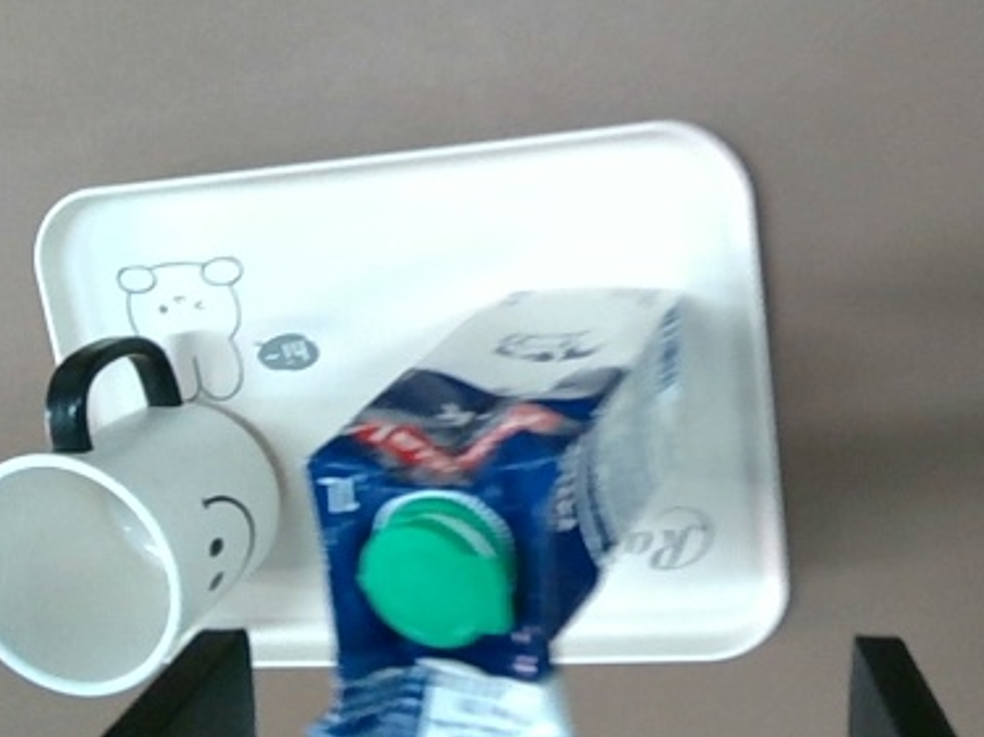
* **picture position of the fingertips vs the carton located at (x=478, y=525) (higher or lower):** Lower.
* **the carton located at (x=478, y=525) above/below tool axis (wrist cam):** Up by 0.002m.
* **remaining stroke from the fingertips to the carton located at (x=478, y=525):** 0.059m.
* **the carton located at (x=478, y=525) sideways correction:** Left by 0.021m.
